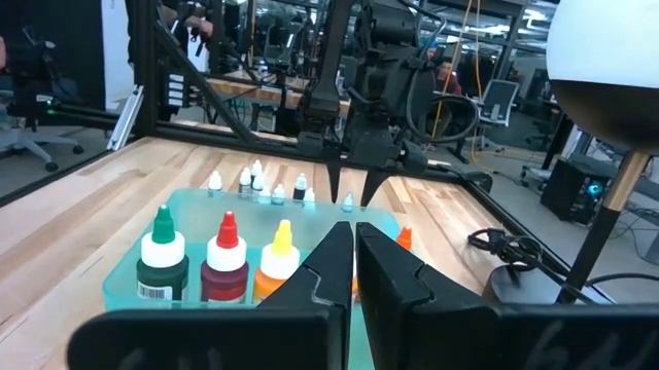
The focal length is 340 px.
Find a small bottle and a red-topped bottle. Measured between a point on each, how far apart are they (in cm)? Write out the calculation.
Small bottle: at (280, 255), depth ≈ 23.5 cm
Red-topped bottle: at (224, 267), depth ≈ 23.3 cm
Gap across the image ≈ 3.9 cm
Depth gap = 23.5 − 23.3 = 0.2 cm
Total distance = √(gap across the image² + depth gap²) = √(3.9² + 0.2²) = 3.9 cm
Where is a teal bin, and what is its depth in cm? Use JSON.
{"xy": [200, 206], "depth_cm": 37.8}
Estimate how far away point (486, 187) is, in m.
0.789
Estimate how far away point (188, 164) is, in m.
0.644
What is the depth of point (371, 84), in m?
0.396
